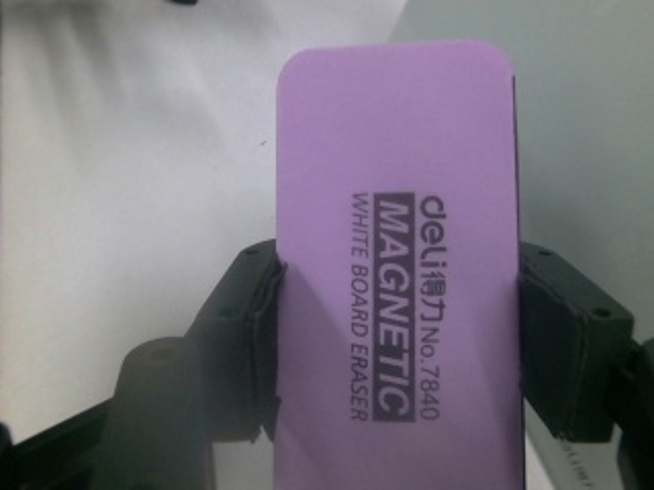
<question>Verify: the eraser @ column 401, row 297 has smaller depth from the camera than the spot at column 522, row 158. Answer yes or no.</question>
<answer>yes</answer>
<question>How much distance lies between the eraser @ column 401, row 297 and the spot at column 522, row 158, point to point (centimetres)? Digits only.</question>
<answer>9.2</answer>
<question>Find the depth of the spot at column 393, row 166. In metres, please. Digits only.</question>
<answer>0.089</answer>
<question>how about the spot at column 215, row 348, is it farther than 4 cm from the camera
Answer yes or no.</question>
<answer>yes</answer>
